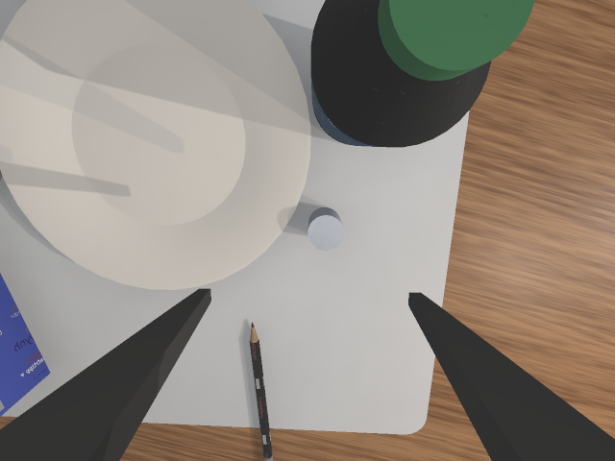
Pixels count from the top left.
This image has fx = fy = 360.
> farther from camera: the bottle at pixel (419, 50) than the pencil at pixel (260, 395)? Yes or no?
No
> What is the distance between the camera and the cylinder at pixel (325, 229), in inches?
Around 9.2 inches.
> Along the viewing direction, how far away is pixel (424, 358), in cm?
Its depth is about 28.8 centimeters.
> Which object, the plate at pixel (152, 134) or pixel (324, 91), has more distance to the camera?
the plate at pixel (152, 134)
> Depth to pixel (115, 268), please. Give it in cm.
Pixel (115, 268) sits about 25.7 centimeters away.
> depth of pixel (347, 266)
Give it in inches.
I'd say 10.7 inches.
